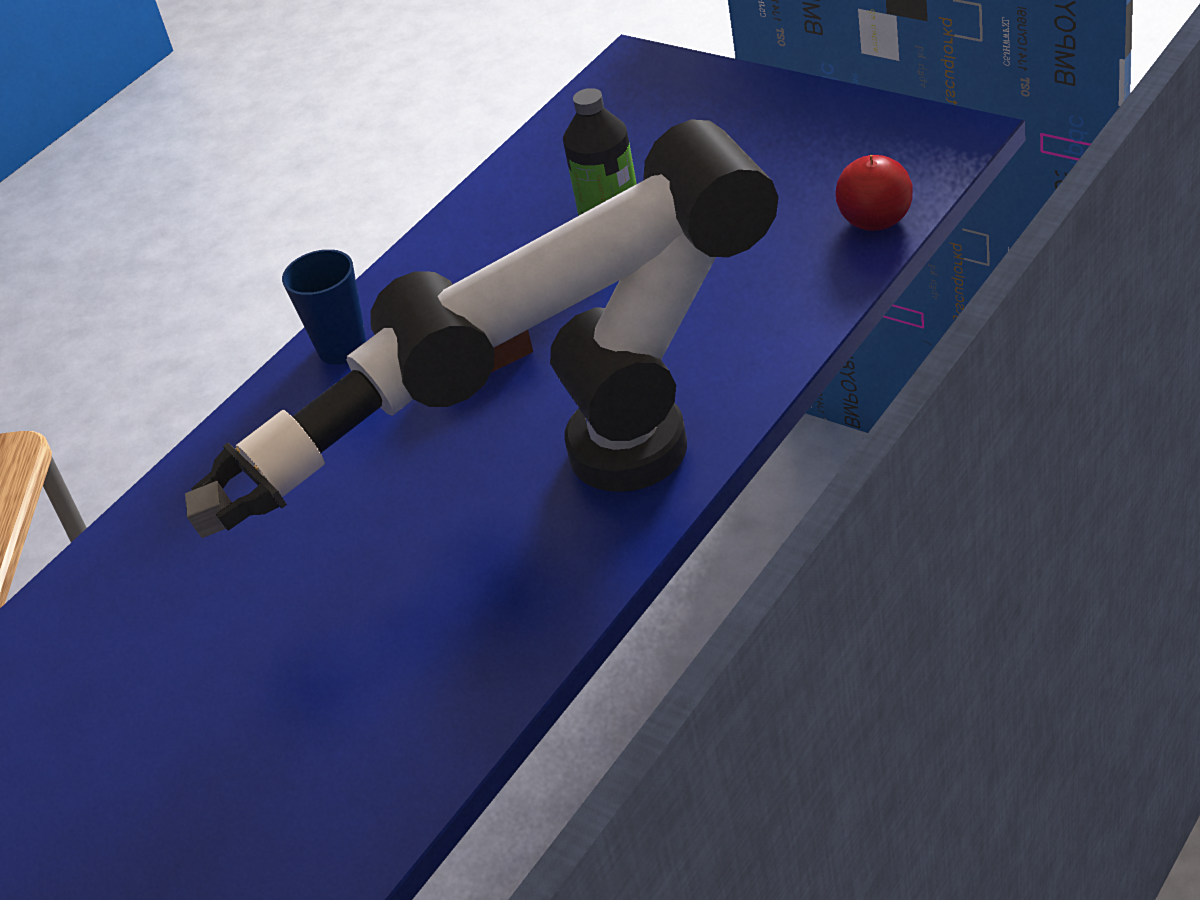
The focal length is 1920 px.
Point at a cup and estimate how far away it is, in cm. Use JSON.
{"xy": [327, 302], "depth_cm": 190.4}
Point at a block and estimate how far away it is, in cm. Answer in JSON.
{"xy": [206, 508], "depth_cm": 162.1}
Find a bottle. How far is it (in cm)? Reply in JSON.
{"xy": [597, 152], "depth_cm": 198.3}
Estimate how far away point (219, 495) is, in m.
1.631
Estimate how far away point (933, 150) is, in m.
2.074
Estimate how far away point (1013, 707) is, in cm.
159.7
